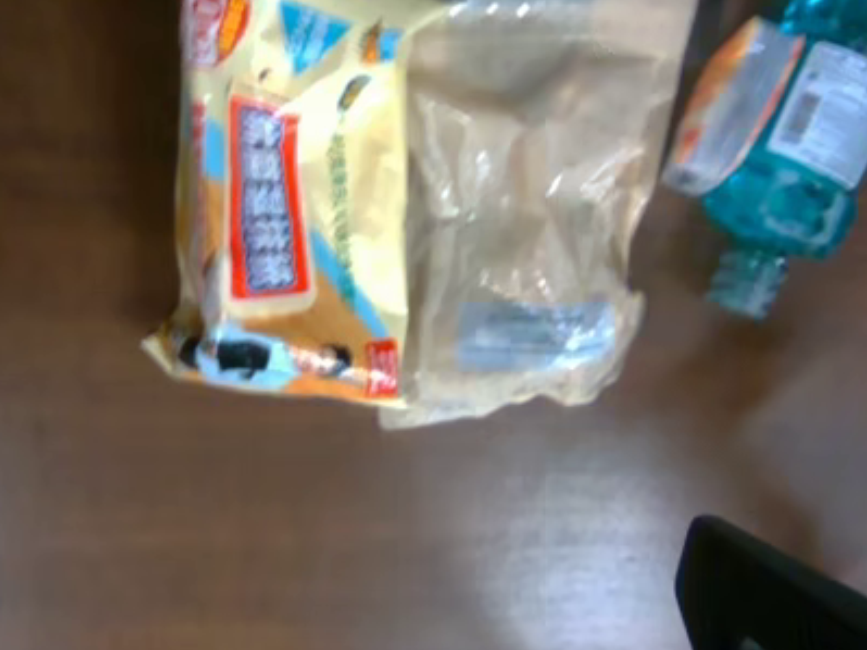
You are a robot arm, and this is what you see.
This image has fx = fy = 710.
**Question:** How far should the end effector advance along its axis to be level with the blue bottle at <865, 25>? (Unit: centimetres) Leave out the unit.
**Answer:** 30.0

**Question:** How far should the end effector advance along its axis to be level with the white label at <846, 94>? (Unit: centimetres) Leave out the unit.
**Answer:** 29.1

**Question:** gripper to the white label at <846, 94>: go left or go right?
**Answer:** right

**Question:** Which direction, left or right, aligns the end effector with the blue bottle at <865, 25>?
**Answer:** right

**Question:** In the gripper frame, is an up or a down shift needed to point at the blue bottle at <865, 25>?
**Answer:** up

